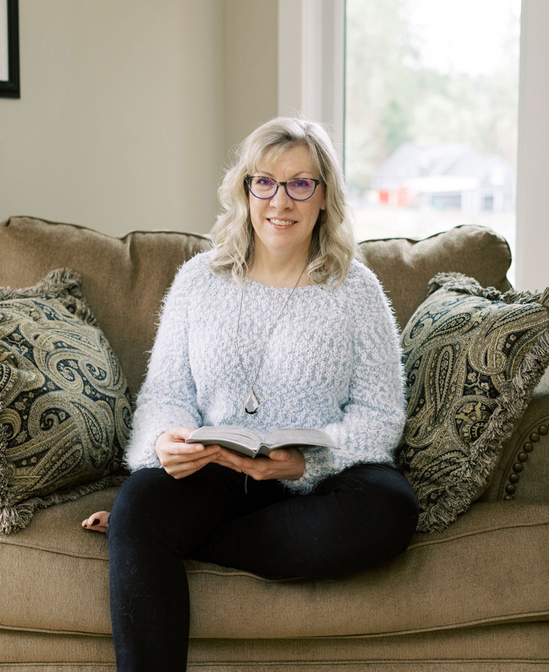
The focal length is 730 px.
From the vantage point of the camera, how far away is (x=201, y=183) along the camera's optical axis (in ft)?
9.90

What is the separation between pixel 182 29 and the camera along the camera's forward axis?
9.41 ft

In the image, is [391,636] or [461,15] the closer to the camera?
[391,636]

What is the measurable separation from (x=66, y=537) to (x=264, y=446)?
1.50 ft

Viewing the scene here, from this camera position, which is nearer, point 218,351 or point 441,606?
point 441,606

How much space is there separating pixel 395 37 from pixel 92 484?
2.02 metres

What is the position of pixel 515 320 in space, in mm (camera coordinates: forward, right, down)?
(1523, 501, -33)

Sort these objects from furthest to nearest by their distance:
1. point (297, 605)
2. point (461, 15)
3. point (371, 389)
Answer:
point (461, 15) → point (371, 389) → point (297, 605)

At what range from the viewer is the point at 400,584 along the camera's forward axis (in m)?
1.37

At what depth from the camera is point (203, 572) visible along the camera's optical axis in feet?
4.55

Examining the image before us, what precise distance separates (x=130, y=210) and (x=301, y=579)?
1.81 meters

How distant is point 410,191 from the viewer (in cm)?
279

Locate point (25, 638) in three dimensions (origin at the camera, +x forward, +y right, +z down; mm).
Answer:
(1418, -481, 585)

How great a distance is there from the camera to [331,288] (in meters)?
1.68

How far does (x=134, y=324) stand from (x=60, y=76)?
3.60 ft

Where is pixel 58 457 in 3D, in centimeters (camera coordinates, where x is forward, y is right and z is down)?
(153, -45, 25)

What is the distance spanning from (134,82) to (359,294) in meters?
1.55

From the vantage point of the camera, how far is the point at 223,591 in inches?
53.6

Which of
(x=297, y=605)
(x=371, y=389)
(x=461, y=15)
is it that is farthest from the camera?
(x=461, y=15)

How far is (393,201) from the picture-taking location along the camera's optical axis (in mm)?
2848

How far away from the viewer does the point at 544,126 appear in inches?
86.0

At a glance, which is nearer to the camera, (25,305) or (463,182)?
(25,305)

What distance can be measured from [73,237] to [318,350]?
828mm
